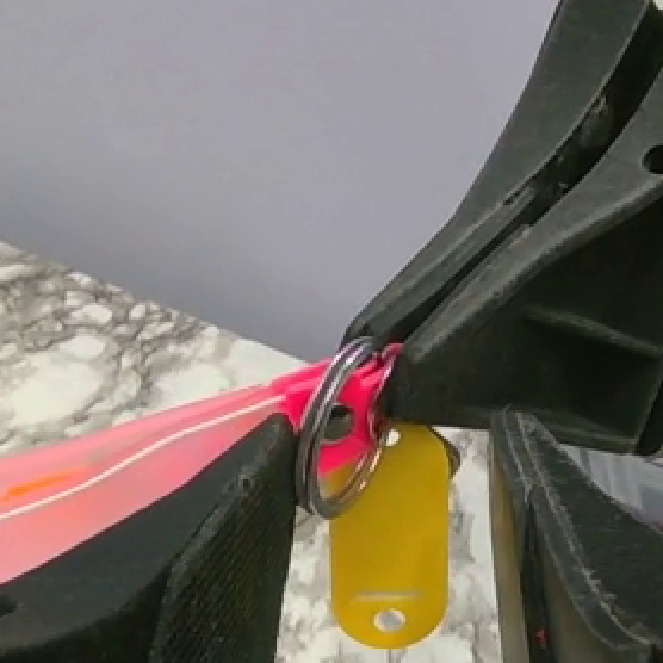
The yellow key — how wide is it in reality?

0.023m

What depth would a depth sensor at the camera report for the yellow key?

0.179m

